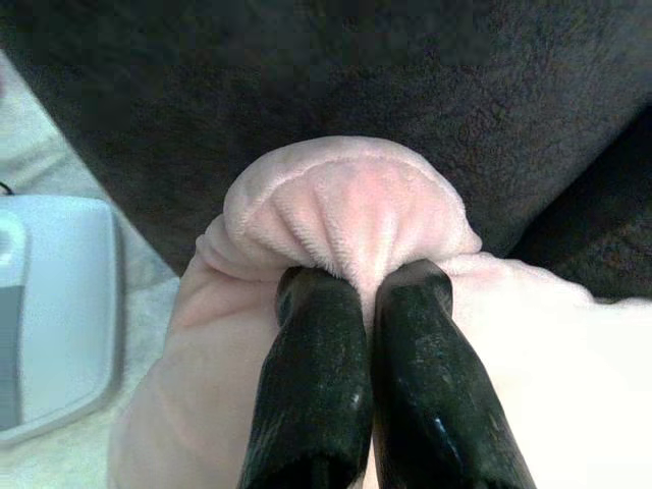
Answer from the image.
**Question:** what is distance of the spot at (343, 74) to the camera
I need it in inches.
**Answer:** Approx. 4.4 inches.

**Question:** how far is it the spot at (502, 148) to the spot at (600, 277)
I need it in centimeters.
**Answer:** Approx. 10.3 centimeters.

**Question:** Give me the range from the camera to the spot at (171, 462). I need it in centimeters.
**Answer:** Approx. 11.4 centimeters.

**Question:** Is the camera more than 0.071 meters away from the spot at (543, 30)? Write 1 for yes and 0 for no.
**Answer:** 1

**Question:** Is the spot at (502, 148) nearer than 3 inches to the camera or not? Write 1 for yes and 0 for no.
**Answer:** 0

